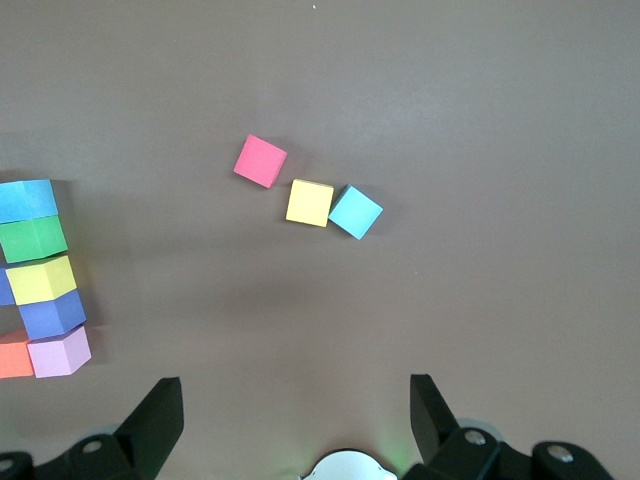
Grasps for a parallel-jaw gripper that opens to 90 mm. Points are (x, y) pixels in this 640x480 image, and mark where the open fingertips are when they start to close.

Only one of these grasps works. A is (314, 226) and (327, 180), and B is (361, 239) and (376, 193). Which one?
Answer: A

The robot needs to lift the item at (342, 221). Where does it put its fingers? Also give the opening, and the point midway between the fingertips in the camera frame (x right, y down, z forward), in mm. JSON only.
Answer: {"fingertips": [[326, 230], [340, 182]], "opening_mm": 80, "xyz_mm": [17, -55, 612]}

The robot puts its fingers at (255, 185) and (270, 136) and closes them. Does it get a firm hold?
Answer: Yes

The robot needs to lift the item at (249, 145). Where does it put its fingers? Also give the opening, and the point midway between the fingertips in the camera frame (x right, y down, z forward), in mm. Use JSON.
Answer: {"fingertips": [[239, 150], [287, 173]], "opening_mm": 81, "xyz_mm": [-92, -123, 599]}

